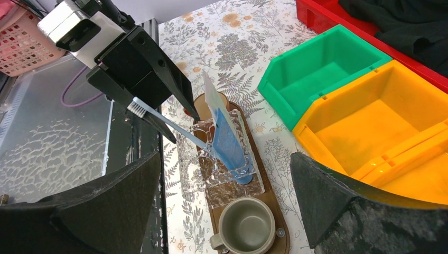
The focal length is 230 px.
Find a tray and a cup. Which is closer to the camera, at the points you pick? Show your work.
Tray: at (299, 79), depth ≈ 46.3 cm
Cup: at (244, 236), depth ≈ 30.1 cm
Compare the depths: 30.1 < 46.3
Closer to the camera: cup
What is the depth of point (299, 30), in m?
0.55
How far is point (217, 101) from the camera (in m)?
0.25
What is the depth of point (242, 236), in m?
0.30
